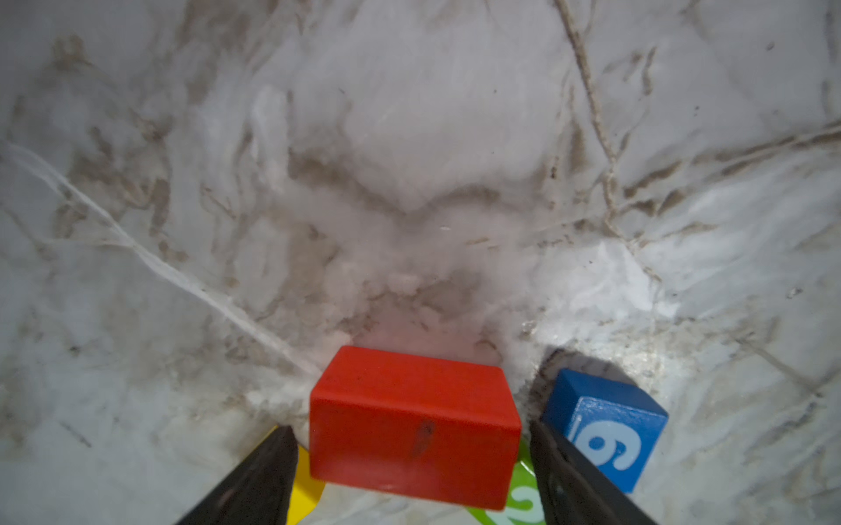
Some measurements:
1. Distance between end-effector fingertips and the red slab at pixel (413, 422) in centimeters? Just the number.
1.5
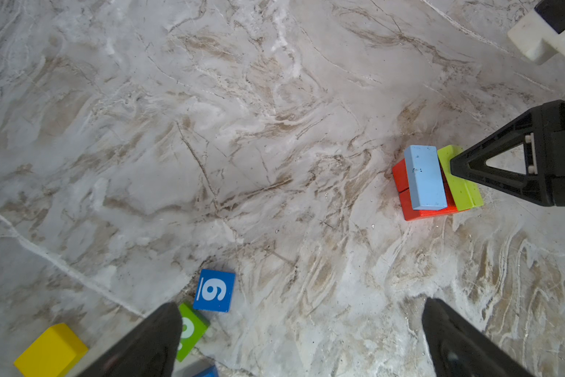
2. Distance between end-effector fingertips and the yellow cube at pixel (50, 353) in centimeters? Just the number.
22.5
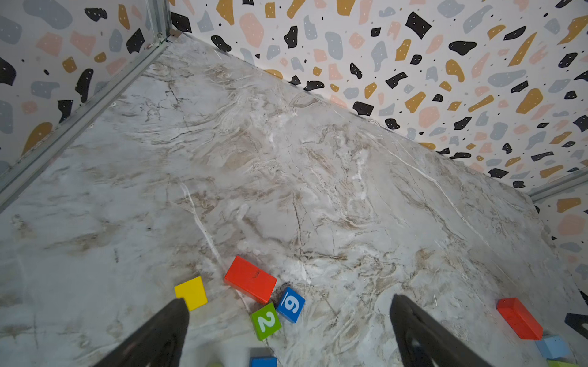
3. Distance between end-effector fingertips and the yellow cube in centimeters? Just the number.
19.8
